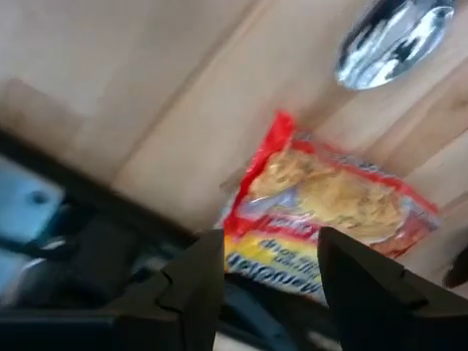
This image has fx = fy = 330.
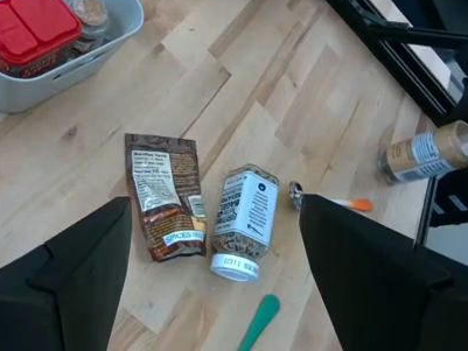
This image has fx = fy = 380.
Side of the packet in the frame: left.
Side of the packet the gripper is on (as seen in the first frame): left
